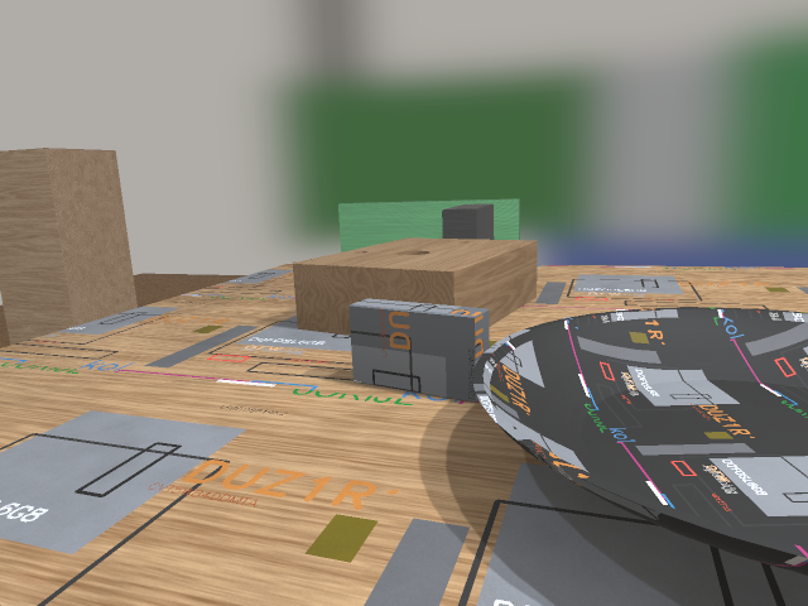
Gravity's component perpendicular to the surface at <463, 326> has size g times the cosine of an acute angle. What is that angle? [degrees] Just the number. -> 90
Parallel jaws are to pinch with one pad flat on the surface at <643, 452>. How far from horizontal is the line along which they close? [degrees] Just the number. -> 90
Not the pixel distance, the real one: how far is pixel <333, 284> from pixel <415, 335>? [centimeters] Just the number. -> 14
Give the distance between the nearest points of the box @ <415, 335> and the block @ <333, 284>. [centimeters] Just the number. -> 6
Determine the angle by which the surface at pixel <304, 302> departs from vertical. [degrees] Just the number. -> 0
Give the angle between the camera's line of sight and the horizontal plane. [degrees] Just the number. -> 12
